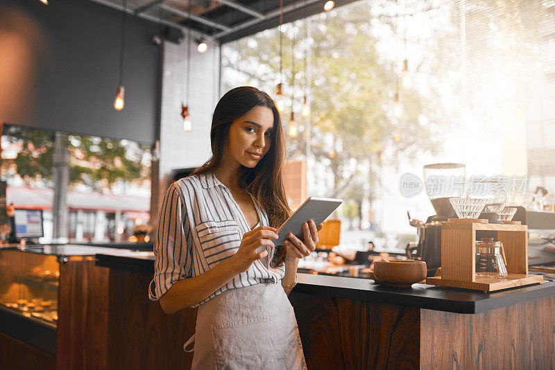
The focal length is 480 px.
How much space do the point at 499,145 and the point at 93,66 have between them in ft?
15.2

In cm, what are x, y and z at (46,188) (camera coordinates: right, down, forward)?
(-268, 4, 554)

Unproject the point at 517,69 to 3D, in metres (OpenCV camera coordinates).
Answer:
(1.98, -0.95, 3.94)

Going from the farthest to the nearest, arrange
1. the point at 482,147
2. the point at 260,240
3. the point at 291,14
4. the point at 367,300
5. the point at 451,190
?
1. the point at 291,14
2. the point at 482,147
3. the point at 451,190
4. the point at 367,300
5. the point at 260,240

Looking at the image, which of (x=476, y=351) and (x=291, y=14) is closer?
(x=476, y=351)

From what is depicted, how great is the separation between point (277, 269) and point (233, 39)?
5899 millimetres

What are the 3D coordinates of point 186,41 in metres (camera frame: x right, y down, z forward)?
(-1.30, -2.04, 6.79)

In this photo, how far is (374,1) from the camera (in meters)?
6.35

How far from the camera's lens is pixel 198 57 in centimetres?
692

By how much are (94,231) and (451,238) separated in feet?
17.0

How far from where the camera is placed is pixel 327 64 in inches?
280

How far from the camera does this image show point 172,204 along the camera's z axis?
144 cm

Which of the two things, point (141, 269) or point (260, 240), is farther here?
point (141, 269)

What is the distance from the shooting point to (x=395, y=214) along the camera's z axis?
6.29 metres

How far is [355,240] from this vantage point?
6.68 meters

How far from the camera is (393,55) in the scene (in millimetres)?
6684

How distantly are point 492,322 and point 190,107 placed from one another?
18.2 feet

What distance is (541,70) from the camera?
374 centimetres

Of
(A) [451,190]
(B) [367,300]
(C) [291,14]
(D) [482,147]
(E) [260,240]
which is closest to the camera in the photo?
(E) [260,240]

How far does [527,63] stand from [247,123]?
322cm

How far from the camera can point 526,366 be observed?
2.05m

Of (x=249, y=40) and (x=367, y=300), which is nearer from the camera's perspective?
(x=367, y=300)

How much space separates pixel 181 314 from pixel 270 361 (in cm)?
92
